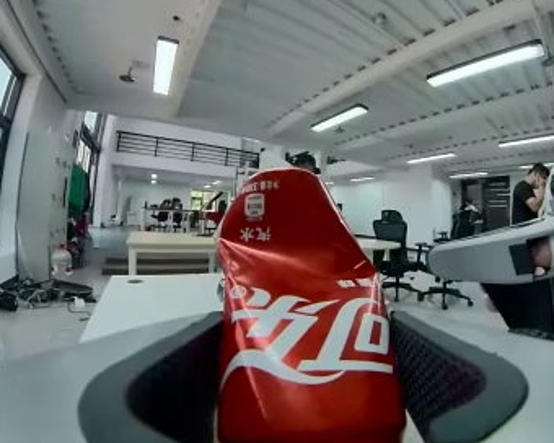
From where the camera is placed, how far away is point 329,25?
1837 millimetres

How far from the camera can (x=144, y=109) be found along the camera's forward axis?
3628 millimetres

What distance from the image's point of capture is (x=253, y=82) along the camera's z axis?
3024 millimetres

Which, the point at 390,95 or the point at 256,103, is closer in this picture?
the point at 390,95

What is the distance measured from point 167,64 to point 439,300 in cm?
405.6

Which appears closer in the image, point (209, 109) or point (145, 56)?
point (145, 56)

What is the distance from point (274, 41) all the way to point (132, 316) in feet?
8.762

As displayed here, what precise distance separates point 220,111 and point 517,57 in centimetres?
418.8

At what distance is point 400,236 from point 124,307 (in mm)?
2705

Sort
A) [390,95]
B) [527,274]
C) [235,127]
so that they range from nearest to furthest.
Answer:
1. [527,274]
2. [390,95]
3. [235,127]

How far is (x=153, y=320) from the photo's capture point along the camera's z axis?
21.08 inches

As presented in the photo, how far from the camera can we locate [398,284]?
9.295ft

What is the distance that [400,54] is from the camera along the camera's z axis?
79.03 inches

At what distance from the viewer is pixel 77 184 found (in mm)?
3412

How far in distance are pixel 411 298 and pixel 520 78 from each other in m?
3.173

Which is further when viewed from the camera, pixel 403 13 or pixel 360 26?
pixel 360 26

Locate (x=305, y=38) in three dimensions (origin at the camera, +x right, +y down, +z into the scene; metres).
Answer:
(0.251, -1.848, 2.067)

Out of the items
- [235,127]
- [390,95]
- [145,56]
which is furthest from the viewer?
[235,127]

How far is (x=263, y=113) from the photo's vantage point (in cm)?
407.3

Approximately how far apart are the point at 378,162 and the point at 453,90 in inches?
94.16

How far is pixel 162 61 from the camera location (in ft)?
6.641

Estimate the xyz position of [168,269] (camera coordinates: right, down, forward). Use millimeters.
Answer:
(-1685, 759, 3705)

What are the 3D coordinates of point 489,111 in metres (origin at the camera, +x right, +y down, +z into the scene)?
(3.293, -1.676, 2.751)
